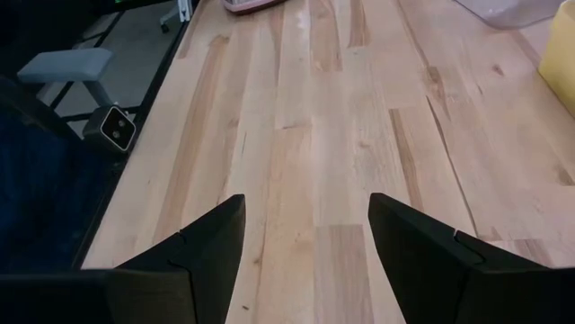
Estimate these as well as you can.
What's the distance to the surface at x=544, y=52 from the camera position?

30.2 cm

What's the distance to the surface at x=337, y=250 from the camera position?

24.6 cm

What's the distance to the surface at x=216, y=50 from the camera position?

47.6 cm

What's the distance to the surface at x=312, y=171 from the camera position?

29.9 cm

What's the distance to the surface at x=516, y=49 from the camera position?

34.4 cm

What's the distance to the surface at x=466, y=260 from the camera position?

6.0 cm

